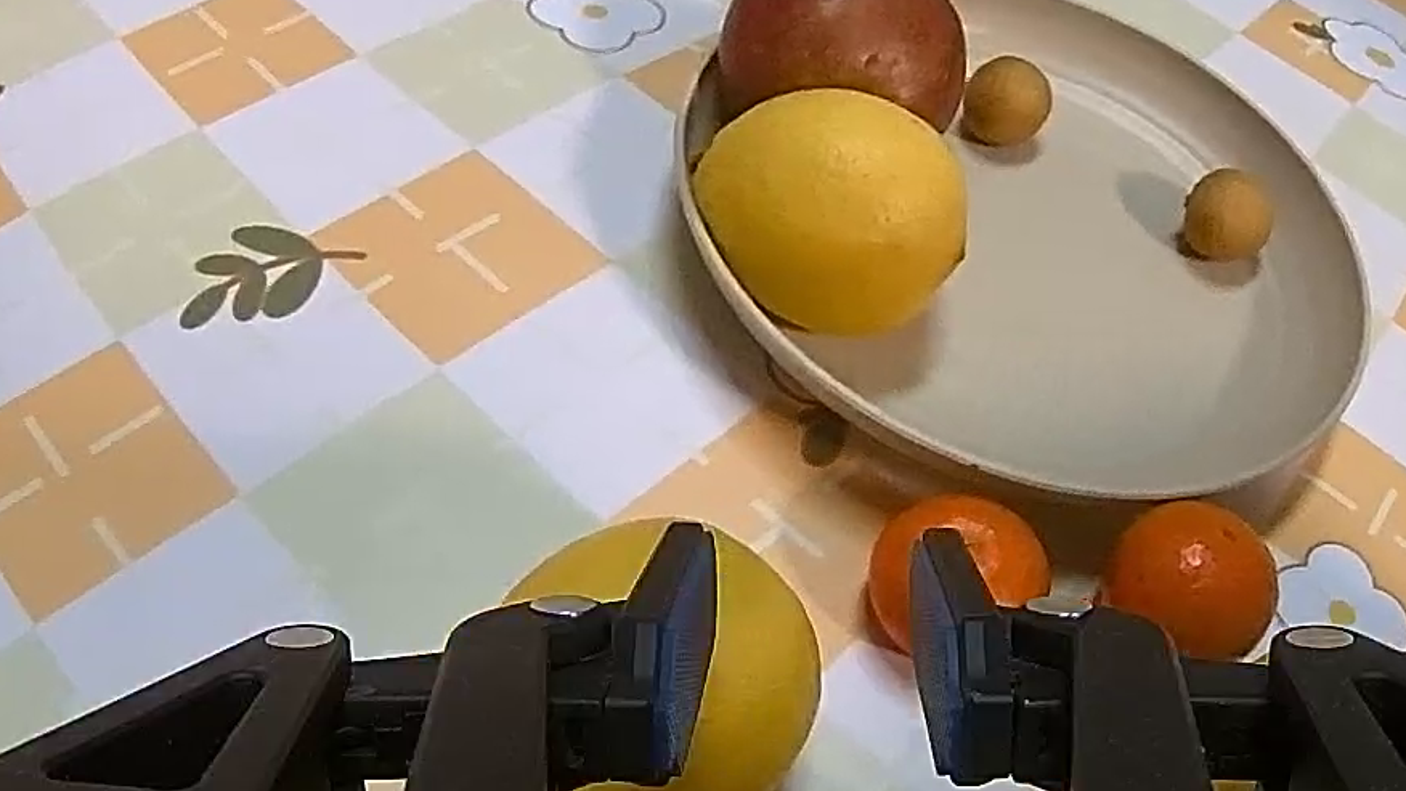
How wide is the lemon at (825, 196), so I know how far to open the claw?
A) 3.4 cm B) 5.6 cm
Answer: B
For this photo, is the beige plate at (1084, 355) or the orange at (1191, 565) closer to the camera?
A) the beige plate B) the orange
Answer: B
